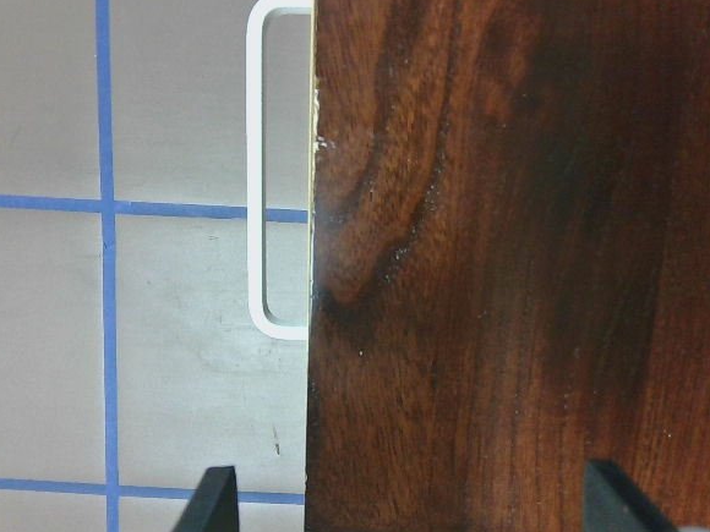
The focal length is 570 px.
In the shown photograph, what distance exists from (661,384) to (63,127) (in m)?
0.43

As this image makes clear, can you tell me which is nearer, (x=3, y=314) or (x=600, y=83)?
(x=600, y=83)

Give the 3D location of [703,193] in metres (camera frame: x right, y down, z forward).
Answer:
(0.141, -0.029, 0.228)

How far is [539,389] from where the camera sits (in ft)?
0.79

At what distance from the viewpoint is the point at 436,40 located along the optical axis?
22.2cm

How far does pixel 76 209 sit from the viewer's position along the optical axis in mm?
444

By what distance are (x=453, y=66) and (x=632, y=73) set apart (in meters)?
0.07

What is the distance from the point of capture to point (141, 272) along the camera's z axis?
0.45 metres

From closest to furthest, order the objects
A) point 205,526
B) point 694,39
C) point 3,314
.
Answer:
1. point 205,526
2. point 694,39
3. point 3,314

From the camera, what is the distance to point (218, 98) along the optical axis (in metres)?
0.43

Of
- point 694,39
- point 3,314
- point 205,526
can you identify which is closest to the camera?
point 205,526

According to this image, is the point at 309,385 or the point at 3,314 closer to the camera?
the point at 309,385

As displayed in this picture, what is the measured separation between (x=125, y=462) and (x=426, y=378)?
34.3cm

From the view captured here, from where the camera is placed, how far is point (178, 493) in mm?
478

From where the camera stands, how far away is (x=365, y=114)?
0.23 metres

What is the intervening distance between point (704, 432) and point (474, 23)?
0.20 metres

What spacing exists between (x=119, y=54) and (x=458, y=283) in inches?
13.17

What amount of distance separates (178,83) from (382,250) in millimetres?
276

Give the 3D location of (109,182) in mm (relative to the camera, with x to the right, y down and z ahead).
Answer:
(-189, -64, 441)

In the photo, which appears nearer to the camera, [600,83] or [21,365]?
[600,83]

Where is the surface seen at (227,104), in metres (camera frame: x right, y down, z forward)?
(-0.097, -0.122, 0.431)

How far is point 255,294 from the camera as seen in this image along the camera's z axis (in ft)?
0.94

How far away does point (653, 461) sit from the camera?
244mm
